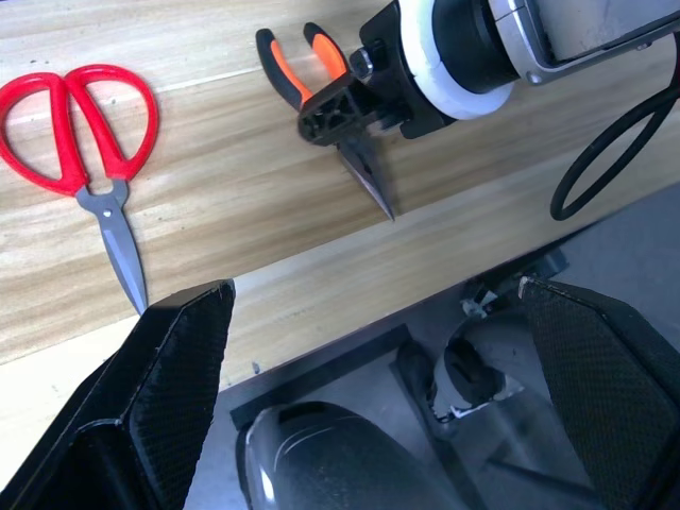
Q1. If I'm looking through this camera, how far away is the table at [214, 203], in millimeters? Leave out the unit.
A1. 261

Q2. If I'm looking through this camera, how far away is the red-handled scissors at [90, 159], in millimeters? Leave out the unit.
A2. 254

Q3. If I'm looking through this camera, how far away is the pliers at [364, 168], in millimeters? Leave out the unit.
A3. 273

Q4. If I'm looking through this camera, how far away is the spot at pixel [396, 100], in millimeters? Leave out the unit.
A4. 200

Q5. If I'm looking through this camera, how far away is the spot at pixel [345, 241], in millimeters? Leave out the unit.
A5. 270

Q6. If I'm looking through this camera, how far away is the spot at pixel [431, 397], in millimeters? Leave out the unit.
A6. 786

